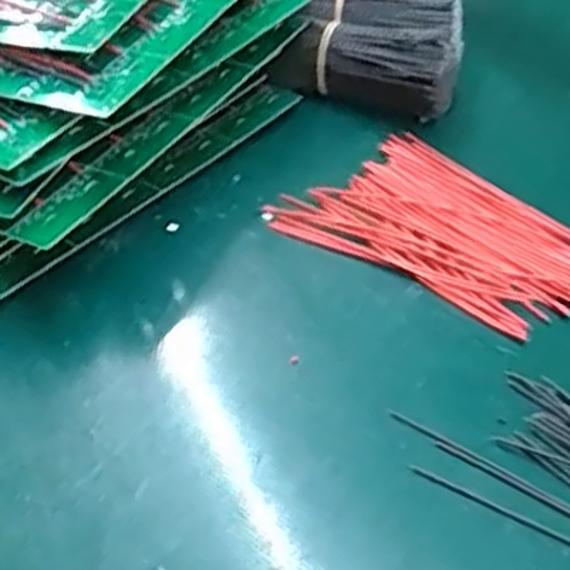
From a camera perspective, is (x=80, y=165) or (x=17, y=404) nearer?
(x=17, y=404)

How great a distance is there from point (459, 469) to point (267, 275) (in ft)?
0.40

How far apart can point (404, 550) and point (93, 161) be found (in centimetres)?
19.9

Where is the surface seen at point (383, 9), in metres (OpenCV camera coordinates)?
(0.050, -0.140, 0.464)

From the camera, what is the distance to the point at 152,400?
0.32 metres

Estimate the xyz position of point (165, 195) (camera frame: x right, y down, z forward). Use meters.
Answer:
(-0.053, -0.039, 0.402)

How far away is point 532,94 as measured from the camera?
1.458ft

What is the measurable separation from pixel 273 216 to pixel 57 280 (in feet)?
0.31

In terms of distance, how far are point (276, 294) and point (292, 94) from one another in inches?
5.34

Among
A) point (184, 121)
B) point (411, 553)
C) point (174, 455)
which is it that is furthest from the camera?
point (184, 121)

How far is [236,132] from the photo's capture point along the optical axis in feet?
1.43

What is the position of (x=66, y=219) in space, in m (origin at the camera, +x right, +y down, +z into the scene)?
(-0.082, -0.024, 0.340)

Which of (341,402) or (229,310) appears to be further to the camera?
(229,310)

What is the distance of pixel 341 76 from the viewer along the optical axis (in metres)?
0.44

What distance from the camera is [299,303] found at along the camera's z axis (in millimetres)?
348

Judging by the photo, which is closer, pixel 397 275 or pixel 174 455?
pixel 174 455

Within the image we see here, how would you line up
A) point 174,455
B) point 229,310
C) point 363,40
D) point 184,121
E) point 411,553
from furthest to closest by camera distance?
point 363,40 > point 184,121 > point 229,310 > point 174,455 > point 411,553

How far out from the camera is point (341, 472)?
289 mm

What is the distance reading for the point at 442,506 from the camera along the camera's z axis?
0.896ft

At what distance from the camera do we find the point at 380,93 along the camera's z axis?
43.5 centimetres

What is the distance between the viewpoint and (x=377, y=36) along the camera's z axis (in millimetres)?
437

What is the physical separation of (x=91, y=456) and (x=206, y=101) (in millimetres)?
177

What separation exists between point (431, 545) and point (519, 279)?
125 millimetres
